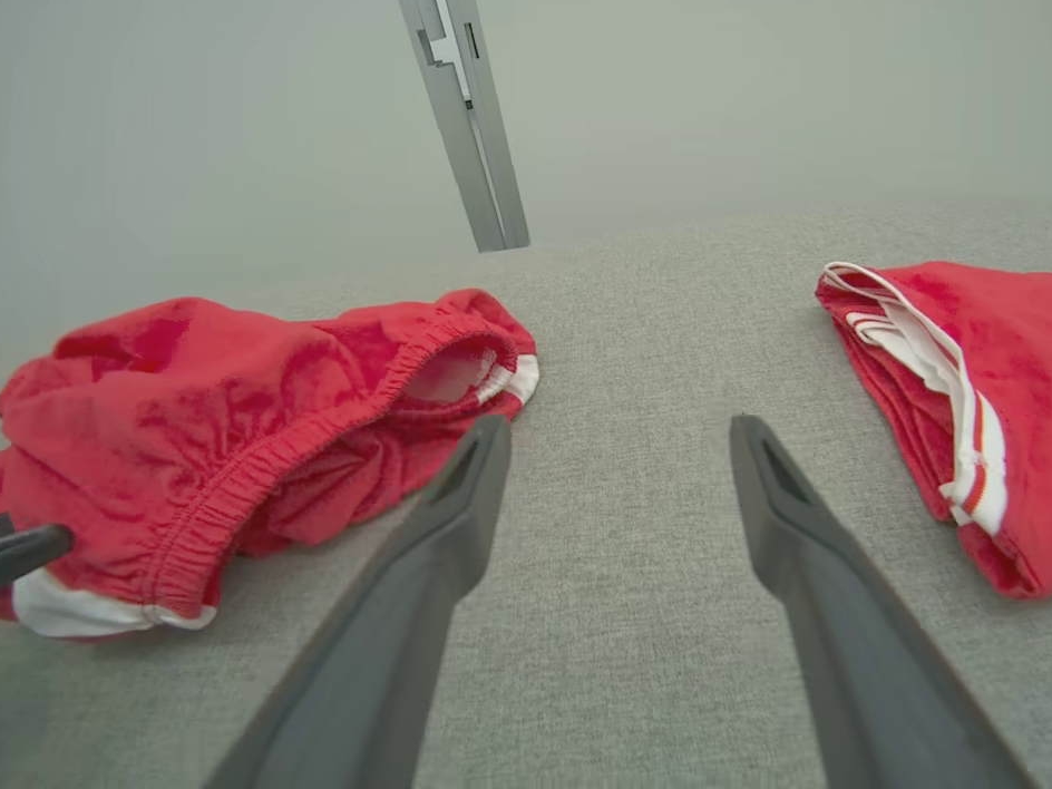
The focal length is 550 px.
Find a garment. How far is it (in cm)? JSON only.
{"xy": [225, 430], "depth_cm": 18.8}
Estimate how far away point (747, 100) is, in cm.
63.8
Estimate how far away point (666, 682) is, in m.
0.171
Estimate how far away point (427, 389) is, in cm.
24.1
